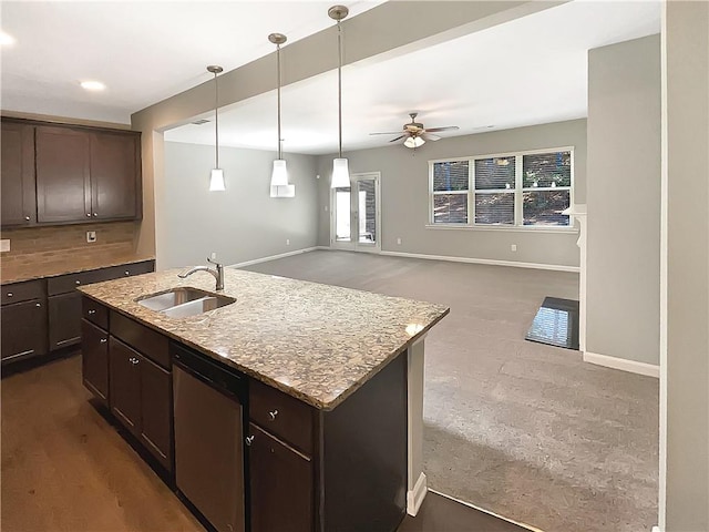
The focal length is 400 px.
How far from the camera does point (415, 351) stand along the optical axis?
1.80 metres

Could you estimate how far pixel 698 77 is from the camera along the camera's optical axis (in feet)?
4.18

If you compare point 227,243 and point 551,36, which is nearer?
point 551,36

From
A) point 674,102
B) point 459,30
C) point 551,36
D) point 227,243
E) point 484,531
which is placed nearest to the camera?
point 674,102

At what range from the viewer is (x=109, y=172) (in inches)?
164

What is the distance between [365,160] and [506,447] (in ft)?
27.2

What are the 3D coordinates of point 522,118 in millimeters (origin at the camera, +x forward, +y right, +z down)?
(6488, 2744, -2418)

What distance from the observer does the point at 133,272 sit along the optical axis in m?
4.19

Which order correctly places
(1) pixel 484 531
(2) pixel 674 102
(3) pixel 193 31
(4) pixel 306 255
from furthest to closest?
(4) pixel 306 255, (3) pixel 193 31, (1) pixel 484 531, (2) pixel 674 102

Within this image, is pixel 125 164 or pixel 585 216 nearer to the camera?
pixel 585 216

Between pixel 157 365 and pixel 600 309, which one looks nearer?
pixel 157 365

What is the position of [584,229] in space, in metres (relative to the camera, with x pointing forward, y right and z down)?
(3.46, 2.00, -0.31)

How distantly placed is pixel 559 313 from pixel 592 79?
268 cm

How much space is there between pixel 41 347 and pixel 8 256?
3.38 ft

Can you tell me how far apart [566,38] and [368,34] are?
184 cm

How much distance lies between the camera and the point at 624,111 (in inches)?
124

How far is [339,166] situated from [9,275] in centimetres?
326

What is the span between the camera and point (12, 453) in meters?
2.30

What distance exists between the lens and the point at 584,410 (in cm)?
268

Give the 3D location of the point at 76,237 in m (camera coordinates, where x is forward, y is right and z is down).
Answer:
(4.27, -2.99, -0.30)

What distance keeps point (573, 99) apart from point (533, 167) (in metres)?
2.39

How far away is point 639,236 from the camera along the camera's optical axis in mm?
3145

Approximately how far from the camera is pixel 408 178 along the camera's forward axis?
912 centimetres
